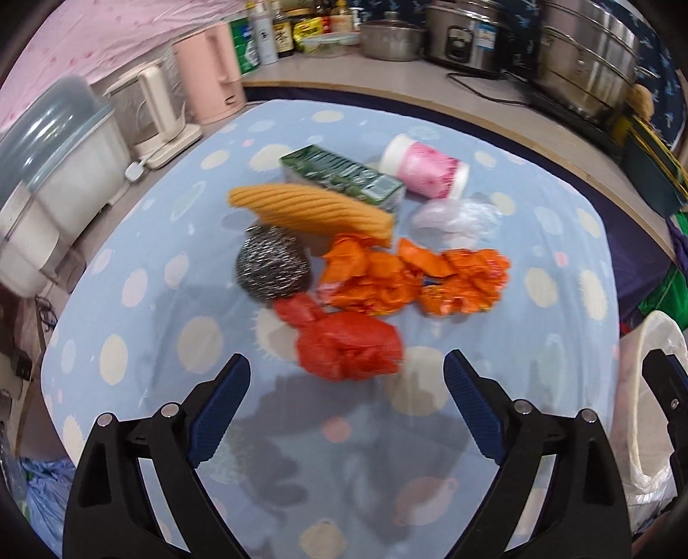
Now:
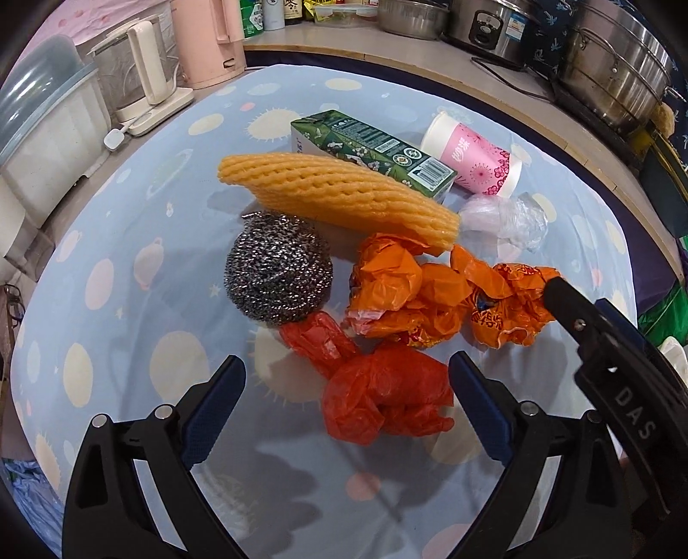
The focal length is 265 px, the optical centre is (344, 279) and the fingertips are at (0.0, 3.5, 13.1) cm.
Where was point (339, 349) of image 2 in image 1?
[313, 314]
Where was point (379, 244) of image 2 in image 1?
[336, 240]
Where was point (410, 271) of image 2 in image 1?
[352, 254]
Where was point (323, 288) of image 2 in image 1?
[303, 274]
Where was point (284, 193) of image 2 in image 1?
[273, 211]
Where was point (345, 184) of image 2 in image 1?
[311, 201]
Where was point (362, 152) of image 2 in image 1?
[329, 177]
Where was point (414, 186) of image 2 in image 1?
[365, 199]
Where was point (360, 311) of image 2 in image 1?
[322, 284]
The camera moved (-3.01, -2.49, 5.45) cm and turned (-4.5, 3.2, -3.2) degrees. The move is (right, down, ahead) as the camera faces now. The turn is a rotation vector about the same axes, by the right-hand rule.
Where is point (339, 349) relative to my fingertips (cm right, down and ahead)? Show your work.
Match in image 1: (313, 314)
Lens distortion: small
Without the rotation = (313, 314) rotated by (4.5, -3.2, 3.2) degrees = (297, 291)
Shift in y = 291 - 349 = -58 px
Pixels from centre = 291 - 279 = 12 px
Depth = (focal length * move down - pixels from centre * move ahead) / shift = (265 * (-2.49) - 12 * 5.45) / (-58) = (-659.85 - 65.4) / (-58) = -725.25 / (-58) = 12.5 cm
Right of the camera = (x - centre x) * depth / focal length = (339 - 344) * 12.5 / 265 = -0.2 cm
Down from the camera = (y - centre y) * depth / focal length = (349 - 279) * 12.5 / 265 = 3.3 cm
From the fingertips = (right, down, depth) - fingertips = (-0.2, 3.3, 12.5) - (0.0, 3.5, 13.1) = (-0.2, -0.2, -0.6) cm
Would closing now pinch that exact spot? yes
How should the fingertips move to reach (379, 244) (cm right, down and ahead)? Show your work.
Match in image 1: (336, 240)
Lens distortion: small
Without the rotation = (336, 240) rotated by (4.5, -3.2, 3.2) degrees = (324, 217)
Shift in x = 324 - 379 = -55 px
Pixels from centre = 324 - 344 = -20 px
Depth = (focal length * move right - pixels from centre * move ahead) / shift = (265 * (-3.01) - (-20) * 5.45) / (-55) = (-797.65 - (-109)) / (-55) = -688.65 / (-55) = 12.5 cm
Right of the camera = (x - centre x) * depth / focal length = (379 - 344) * 12.5 / 265 = 1.7 cm
Down from the camera = (y - centre y) * depth / focal length = (244 - 279) * 12.5 / 265 = -1.7 cm
From the fingertips = (right, down, depth) - fingertips = (1.7, -1.7, 12.5) - (0.0, 3.5, 13.1) = (1.7, -5.2, -0.6) cm
Would closing now pinch that exact spot? no
